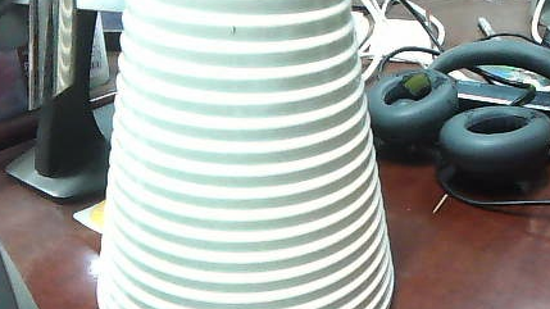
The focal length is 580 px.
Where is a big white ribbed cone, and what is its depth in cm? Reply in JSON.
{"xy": [246, 125], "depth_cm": 23.3}
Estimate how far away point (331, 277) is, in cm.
27.8
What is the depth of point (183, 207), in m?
0.24
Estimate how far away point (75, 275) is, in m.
0.35
